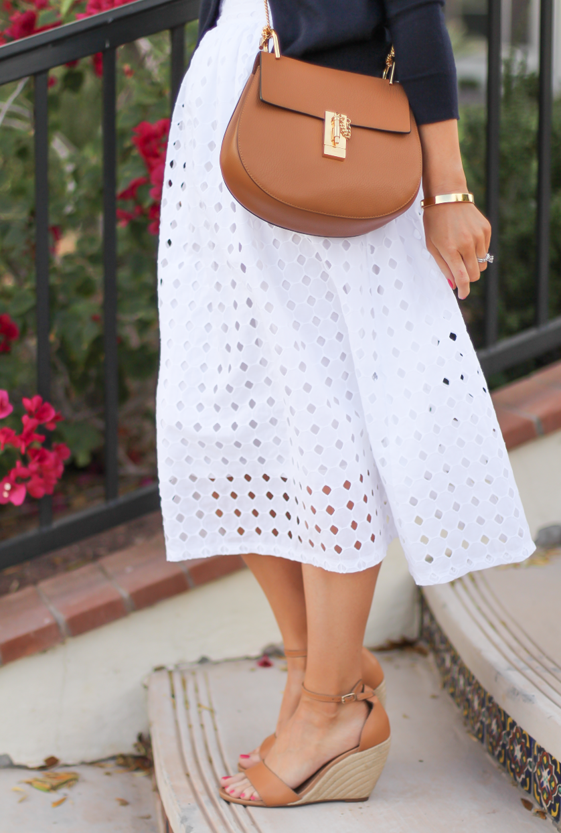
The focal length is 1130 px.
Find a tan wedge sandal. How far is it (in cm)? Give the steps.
Location: (332, 773)
Endpoints: (232, 803), (389, 726)
Span in pixels = √((389 - 232)² + (803 - 726)²) = 175 px
Actual span ≈ 22.4 cm
Depth = focal length × actual span / span in pixels = 1130 × 22.4 / 175 = 144.6 cm
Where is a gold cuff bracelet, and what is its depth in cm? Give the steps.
Location: (446, 199)
Endpoints: (421, 202), (472, 197)
Span in pixels = √((472 - 421)² + (202 - 197)²) = 51 px
Actual span ≈ 6.2 cm
Depth = focal length × actual span / span in pixels = 1130 × 6.2 / 51 = 137.4 cm
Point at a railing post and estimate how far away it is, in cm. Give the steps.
Location: (43, 262)
Endpoints: (40, 75), (43, 525)
Span in pixels = √((43 - 40)² + (525 - 75)²) = 450 px
Actual span ≈ 69.3 cm
Depth = focal length × actual span / span in pixels = 1130 × 69.3 / 450 = 174.0 cm
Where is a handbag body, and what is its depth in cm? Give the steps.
Location: (321, 148)
Endpoints: (233, 113), (418, 185)
Span in pixels = √((418 - 233)² + (185 - 113)²) = 199 px
Actual span ≈ 22.2 cm
Depth = focal length × actual span / span in pixels = 1130 × 22.2 / 199 = 126.1 cm
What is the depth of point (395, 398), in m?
1.385
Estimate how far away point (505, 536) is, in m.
1.403
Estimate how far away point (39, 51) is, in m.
1.629
